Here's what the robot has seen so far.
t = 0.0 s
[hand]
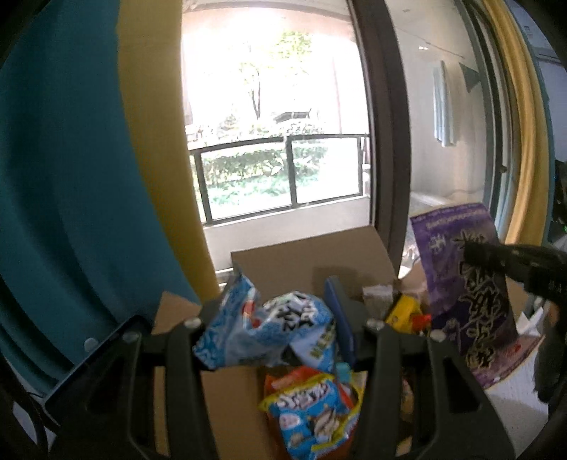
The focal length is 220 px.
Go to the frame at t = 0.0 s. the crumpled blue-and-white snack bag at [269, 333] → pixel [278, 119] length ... 73 inches
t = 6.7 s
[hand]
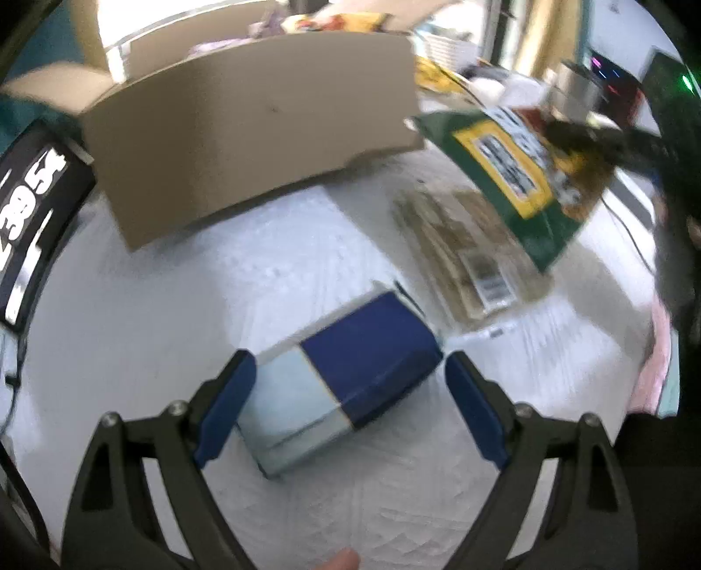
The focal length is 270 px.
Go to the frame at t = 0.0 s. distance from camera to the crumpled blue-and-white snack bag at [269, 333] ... 3 inches
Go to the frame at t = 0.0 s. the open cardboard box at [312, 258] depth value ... 13 inches
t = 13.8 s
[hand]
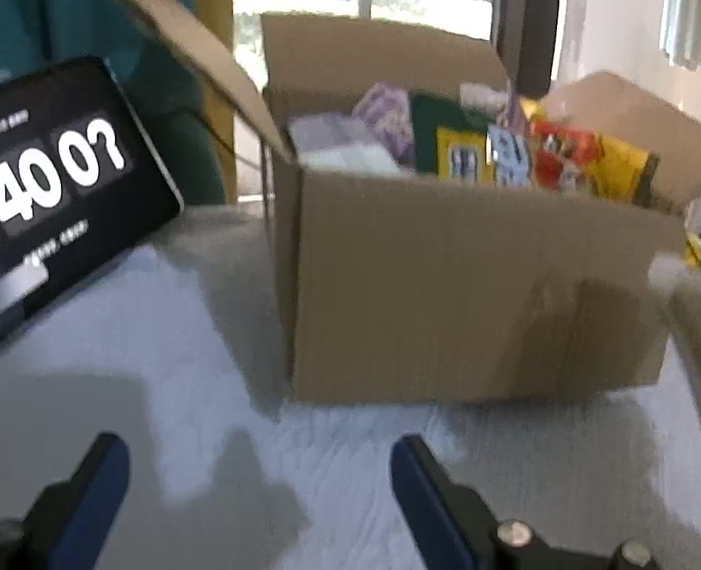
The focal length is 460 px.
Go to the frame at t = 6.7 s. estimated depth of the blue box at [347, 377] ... 4 inches
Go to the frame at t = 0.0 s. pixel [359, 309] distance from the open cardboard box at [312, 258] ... 10 inches
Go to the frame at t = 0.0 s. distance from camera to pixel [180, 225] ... 9 inches
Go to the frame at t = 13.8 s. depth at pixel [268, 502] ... 8 inches
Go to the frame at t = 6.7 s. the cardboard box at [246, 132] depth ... 5 inches
